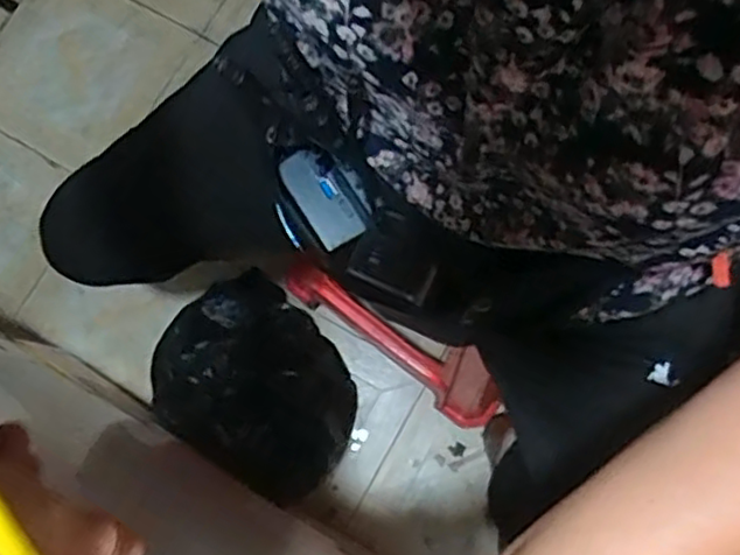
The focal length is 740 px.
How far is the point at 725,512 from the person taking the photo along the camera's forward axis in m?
0.296

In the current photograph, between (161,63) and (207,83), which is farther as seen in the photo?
(161,63)

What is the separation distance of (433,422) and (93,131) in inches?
29.75

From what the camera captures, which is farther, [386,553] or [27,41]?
[27,41]

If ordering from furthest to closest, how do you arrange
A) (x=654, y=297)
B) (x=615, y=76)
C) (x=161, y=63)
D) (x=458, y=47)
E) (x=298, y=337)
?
1. (x=161, y=63)
2. (x=298, y=337)
3. (x=654, y=297)
4. (x=458, y=47)
5. (x=615, y=76)

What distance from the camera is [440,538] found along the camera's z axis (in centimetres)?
109.2

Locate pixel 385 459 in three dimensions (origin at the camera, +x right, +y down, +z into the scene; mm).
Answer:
(24, 274, 1114)

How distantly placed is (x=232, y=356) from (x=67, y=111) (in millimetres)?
557

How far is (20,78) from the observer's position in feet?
4.252

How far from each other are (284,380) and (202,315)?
0.701 ft

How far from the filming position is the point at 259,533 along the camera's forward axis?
1067 millimetres

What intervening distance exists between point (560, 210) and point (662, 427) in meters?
0.107

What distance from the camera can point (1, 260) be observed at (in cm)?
120.4

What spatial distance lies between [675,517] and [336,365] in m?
0.790

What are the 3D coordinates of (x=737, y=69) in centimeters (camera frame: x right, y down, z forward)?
(11.6, -6.6, 23.5)

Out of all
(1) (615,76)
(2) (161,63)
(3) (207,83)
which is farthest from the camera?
(2) (161,63)

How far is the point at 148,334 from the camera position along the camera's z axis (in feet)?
3.804

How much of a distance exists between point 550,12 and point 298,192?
0.263 meters

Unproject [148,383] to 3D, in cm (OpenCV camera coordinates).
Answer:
(-33.9, 16.2, 113.9)

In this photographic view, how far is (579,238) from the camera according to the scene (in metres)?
0.355

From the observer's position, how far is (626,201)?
30.2cm

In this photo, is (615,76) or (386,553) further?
(386,553)

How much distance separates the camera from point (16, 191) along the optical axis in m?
1.267
